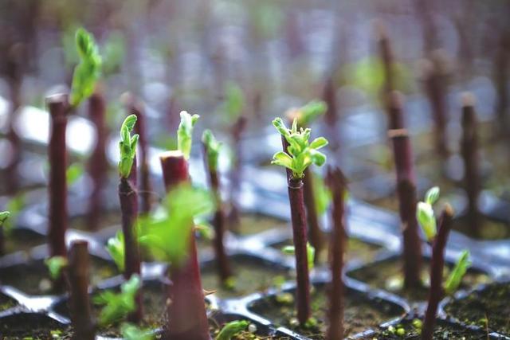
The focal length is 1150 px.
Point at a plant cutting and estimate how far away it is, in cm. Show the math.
Position in the image: (296, 175)
Opposite edges: (296, 119), (304, 325)
Apparent size = sqrt((304 - 296)**2 + (325 - 119)**2) = 206 px
Real size ~ 6.6 cm
Distance = focal length * real size / apparent size = 1150 * 6.6 / 206 = 36.8 cm
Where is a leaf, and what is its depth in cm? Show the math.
Position in the image: (457, 273)
Opposite edges: (447, 295), (468, 251)
Apparent size = sqrt((468 - 447)**2 + (295 - 251)**2) = 49 px
Real size ~ 1.6 cm
Distance = focal length * real size / apparent size = 1150 * 1.6 / 49 = 37.6 cm
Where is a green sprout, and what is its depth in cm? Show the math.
Position in the image: (175, 223)
Opposite edges: (154, 254), (199, 189)
Apparent size = sqrt((199 - 154)**2 + (254 - 189)**2) = 79 px
Real size ~ 2.2 cm
Distance = focal length * real size / apparent size = 1150 * 2.2 / 79 = 32.0 cm
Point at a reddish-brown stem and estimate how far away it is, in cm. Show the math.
Position in the image: (57, 173)
Opposite edges: (57, 255), (59, 94)
Apparent size = sqrt((59 - 57)**2 + (255 - 94)**2) = 161 px
Real size ~ 5.9 cm
Distance = focal length * real size / apparent size = 1150 * 5.9 / 161 = 42.1 cm
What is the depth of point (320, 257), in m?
0.48
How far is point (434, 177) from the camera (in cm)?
61.0
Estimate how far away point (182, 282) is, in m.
0.36
